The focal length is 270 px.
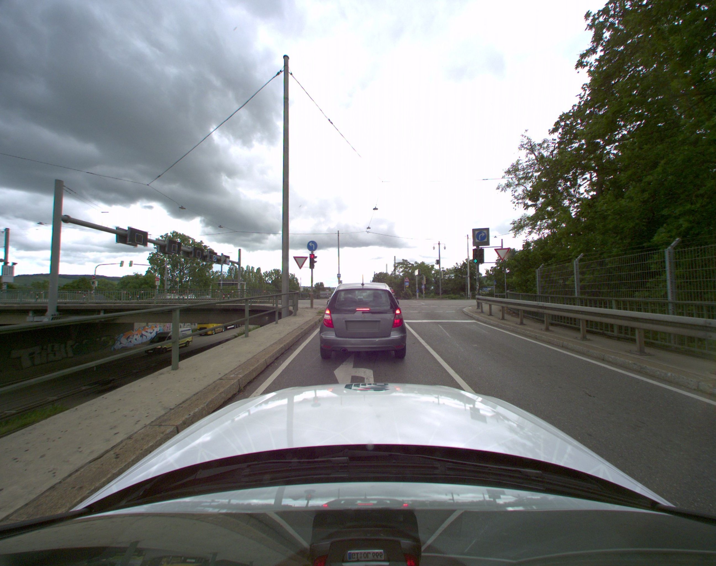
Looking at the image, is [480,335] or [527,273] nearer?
[480,335]

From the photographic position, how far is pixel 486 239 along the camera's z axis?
49.9 ft

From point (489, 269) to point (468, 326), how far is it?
156 feet

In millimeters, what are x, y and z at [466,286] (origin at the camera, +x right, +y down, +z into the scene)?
(18728, 837, 48416)

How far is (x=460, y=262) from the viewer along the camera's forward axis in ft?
166

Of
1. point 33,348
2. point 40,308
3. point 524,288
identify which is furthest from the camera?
point 33,348

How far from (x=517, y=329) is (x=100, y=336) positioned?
46.9 m

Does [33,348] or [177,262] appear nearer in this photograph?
[33,348]

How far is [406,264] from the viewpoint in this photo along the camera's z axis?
73.7m

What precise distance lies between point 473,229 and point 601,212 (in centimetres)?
616

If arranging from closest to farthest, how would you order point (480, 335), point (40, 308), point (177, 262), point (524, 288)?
point (480, 335) < point (524, 288) < point (40, 308) < point (177, 262)

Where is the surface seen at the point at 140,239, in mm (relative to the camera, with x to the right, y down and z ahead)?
(-18708, -3504, 22546)

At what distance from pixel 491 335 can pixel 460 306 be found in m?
11.6

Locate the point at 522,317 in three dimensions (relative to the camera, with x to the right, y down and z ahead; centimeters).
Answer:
(638, 144, 1072)

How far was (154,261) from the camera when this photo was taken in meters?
70.4

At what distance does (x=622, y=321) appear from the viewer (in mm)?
5465

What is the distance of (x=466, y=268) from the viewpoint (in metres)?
50.3

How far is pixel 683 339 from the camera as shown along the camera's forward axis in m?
5.05

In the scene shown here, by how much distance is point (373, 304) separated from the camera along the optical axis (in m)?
5.14

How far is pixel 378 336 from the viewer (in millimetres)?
5186

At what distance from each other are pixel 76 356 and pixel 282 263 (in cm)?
3721

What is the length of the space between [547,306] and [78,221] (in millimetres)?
26923

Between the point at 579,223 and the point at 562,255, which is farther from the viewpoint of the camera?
the point at 562,255
